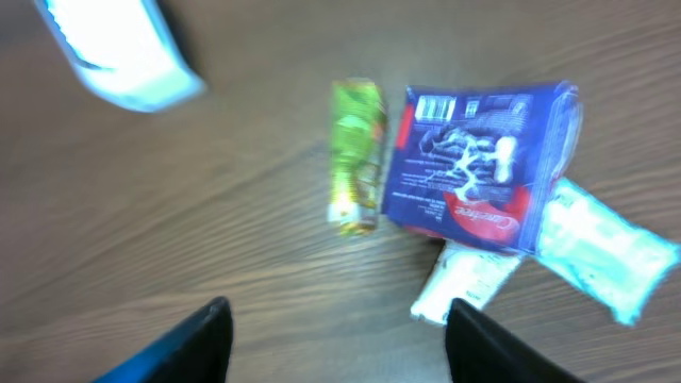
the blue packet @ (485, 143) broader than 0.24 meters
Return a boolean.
false
